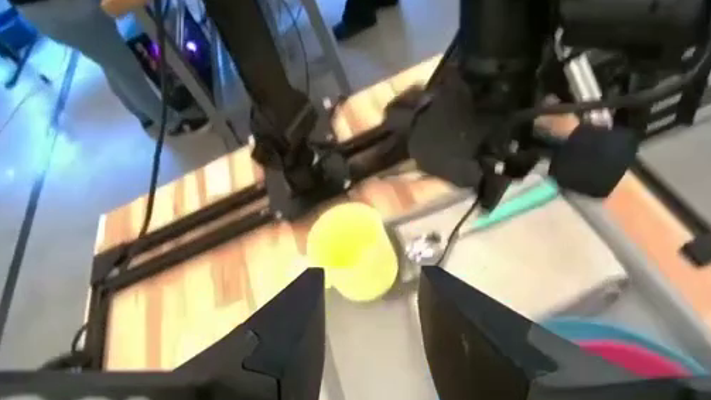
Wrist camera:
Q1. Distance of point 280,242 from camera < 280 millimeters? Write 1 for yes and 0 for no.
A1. 0

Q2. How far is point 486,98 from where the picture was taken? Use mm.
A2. 311 millimeters

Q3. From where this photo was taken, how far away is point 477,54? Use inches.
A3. 12.0 inches

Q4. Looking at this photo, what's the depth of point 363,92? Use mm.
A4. 806 millimeters

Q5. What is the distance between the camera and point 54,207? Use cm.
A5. 267.3 centimeters

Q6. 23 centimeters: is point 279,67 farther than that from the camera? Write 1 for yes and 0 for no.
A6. 1

